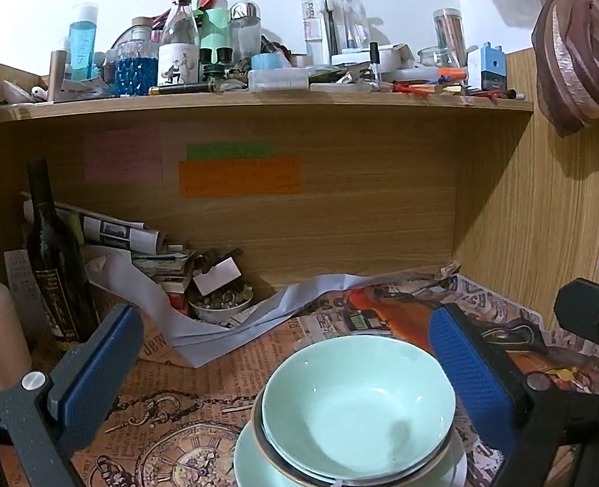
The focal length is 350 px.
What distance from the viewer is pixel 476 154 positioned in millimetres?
568

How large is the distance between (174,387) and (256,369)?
110mm

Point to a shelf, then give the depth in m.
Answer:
(258, 102), 0.351 m

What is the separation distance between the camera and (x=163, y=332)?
1.507ft

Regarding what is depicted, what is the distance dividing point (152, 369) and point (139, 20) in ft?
1.49

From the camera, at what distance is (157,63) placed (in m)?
0.36

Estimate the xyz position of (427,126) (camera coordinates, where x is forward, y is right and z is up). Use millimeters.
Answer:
(609, 247, 217)

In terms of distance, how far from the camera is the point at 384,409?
0.28 meters

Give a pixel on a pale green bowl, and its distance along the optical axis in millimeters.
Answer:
[359, 409], 284 millimeters

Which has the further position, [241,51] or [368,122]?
[368,122]

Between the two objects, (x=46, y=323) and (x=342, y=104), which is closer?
(x=342, y=104)

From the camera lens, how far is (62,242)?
35.3cm

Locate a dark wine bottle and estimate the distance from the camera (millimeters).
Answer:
(55, 260), 342 millimeters

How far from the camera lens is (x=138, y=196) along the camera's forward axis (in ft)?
1.84

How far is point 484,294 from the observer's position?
0.58 meters

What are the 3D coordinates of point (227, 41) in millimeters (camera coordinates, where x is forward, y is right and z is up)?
(430, -101, 285)

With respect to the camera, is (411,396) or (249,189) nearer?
(411,396)

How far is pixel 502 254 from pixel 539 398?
0.55m

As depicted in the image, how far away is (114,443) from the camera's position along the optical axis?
27.8cm

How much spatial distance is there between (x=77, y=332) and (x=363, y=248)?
502mm
